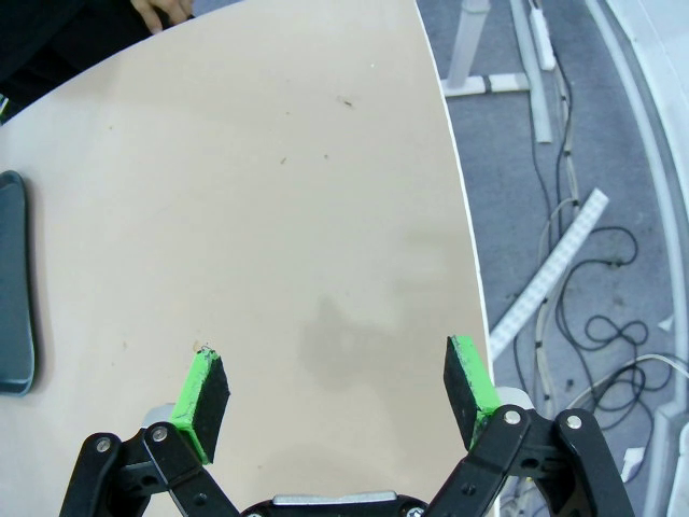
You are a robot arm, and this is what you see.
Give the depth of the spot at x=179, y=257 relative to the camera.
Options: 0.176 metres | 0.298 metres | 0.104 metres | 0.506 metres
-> 0.298 metres
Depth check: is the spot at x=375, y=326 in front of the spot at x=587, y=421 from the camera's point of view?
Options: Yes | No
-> No
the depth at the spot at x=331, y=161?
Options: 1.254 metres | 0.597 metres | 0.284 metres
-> 0.284 metres
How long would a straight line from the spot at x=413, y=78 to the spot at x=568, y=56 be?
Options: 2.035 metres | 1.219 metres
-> 1.219 metres
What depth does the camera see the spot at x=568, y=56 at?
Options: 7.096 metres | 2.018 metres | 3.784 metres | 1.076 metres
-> 1.076 metres
